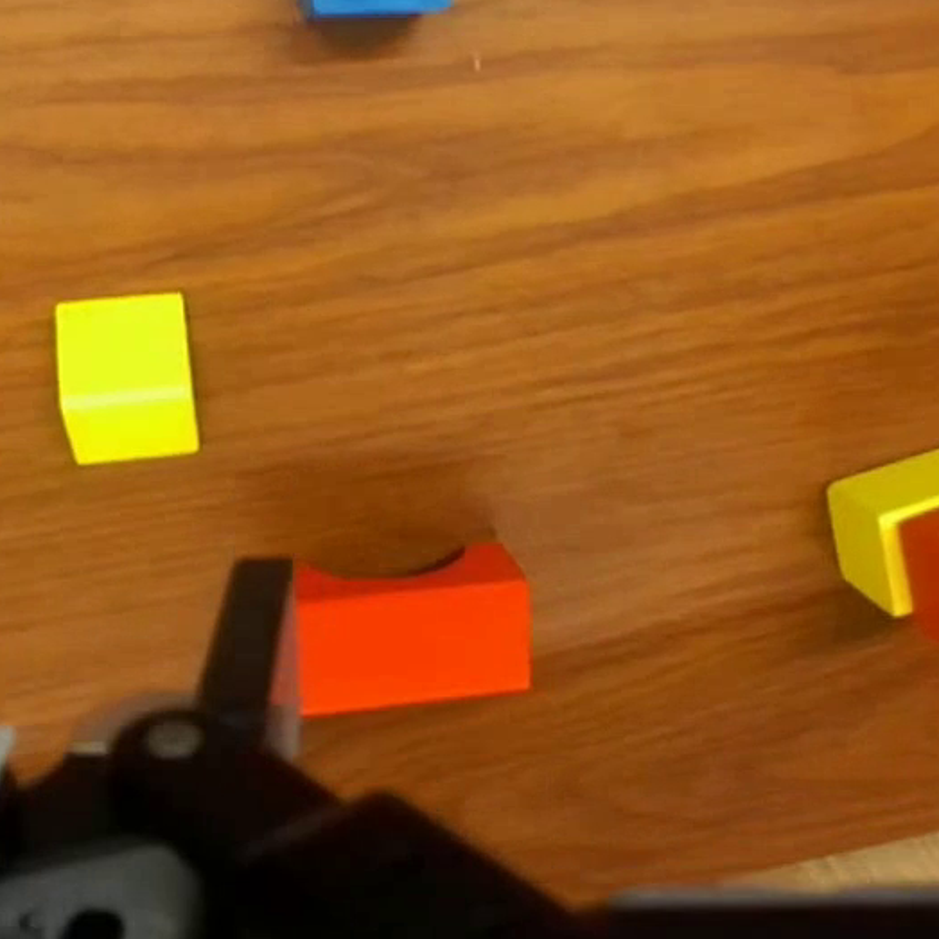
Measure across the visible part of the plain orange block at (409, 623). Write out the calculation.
Real size ≈ 3.2 cm
Opposite edges: (405, 578), (417, 702)
Size in the image = sqrt((417 - 405)^2 + (702 - 578)^2) = 125 px
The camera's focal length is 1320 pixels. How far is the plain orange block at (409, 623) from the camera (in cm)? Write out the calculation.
Depth = focal length * real size / size in the image = 1320 * 3.2 / 125 = 33.8 cm
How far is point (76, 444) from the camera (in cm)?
30.9
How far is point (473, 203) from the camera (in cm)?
32.3
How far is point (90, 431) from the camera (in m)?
0.31
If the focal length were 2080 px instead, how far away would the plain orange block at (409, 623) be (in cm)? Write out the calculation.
Depth = focal length * real size / size in the image = 2080 * 3.2 / 125 = 53.2 cm
